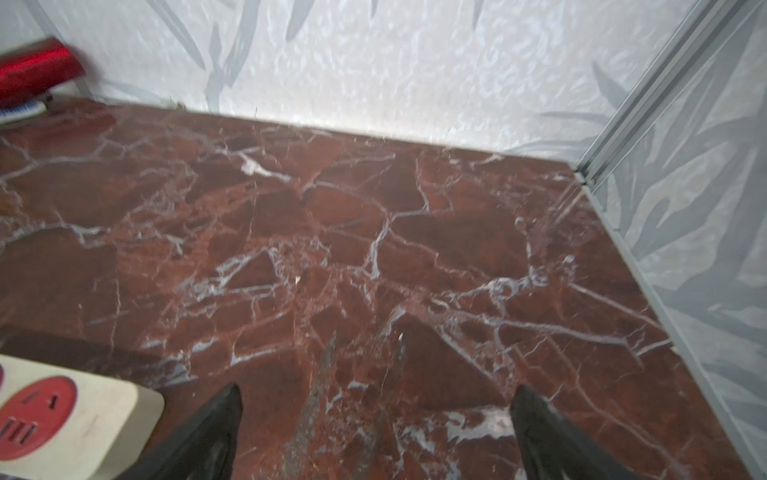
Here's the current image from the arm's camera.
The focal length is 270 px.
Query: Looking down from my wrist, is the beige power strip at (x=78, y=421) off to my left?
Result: Yes
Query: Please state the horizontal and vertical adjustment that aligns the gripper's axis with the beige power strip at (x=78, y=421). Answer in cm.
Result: 16.4 cm left; 6.0 cm down
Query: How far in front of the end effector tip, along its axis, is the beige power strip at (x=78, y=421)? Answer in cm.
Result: 2.7 cm
